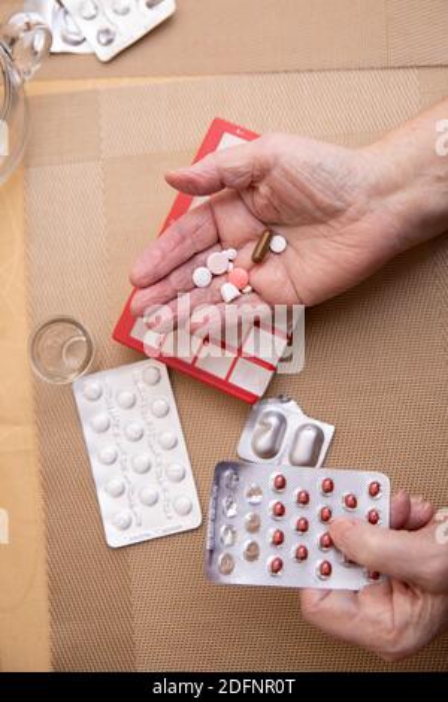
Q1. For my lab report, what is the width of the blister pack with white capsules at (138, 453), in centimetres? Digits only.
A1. 5.5

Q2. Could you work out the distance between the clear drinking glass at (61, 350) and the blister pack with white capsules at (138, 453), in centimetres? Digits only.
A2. 7.7

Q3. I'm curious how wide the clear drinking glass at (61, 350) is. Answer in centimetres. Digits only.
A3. 4.0

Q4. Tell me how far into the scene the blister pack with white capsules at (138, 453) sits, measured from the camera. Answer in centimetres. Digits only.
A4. 69.4

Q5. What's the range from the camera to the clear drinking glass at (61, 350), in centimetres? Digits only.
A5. 70.9

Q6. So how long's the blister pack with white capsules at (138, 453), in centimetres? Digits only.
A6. 10.1

